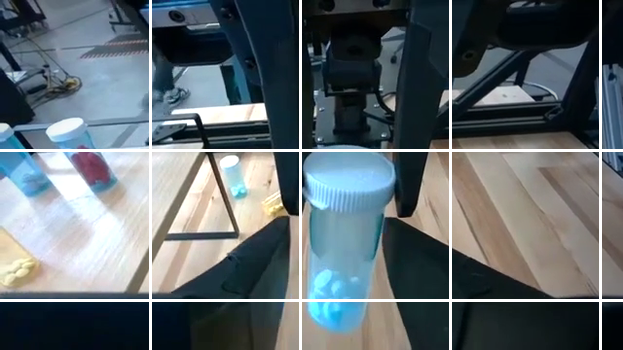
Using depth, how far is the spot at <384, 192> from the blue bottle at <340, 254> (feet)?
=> 0.1
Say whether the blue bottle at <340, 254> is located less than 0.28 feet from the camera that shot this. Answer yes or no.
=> no
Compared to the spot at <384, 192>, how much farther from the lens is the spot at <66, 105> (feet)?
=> 9.2
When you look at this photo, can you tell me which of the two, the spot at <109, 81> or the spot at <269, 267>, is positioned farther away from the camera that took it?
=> spot at <109, 81>
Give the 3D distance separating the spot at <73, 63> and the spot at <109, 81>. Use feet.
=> 3.4
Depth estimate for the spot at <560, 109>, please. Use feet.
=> 1.7
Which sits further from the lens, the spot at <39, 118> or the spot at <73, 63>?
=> spot at <73, 63>
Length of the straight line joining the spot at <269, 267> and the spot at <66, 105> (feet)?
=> 12.2
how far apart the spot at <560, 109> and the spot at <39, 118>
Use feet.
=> 11.9
